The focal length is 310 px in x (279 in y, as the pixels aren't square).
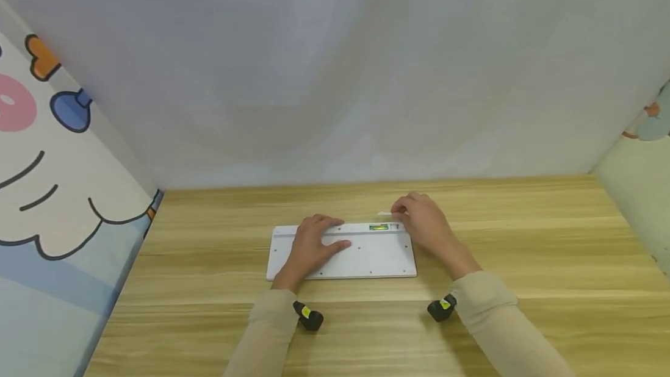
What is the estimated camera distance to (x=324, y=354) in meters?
0.502

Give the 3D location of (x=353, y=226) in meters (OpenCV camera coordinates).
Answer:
(0.037, 0.086, 0.633)

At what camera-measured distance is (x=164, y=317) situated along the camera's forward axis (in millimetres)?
571

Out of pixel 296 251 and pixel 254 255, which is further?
pixel 254 255

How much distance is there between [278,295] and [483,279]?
0.989 feet

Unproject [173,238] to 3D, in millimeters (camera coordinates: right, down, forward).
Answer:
(-340, 116, 654)

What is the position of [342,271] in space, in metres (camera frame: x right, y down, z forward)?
(0.015, 0.174, 0.587)

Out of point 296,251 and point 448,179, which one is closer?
point 296,251

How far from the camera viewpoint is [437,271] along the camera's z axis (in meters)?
0.581

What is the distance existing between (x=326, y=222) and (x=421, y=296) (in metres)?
0.225

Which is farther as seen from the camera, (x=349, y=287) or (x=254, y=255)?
(x=254, y=255)

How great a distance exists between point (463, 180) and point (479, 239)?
0.146 metres

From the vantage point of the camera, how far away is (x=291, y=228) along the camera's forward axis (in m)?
0.638

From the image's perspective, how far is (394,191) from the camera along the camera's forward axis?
2.263 ft

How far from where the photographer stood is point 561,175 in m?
0.673

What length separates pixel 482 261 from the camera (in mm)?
591

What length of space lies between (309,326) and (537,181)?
57.7 centimetres

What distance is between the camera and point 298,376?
488 millimetres

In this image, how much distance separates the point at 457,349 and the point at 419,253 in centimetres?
18.4

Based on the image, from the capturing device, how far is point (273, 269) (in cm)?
58.9

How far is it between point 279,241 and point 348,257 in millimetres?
144
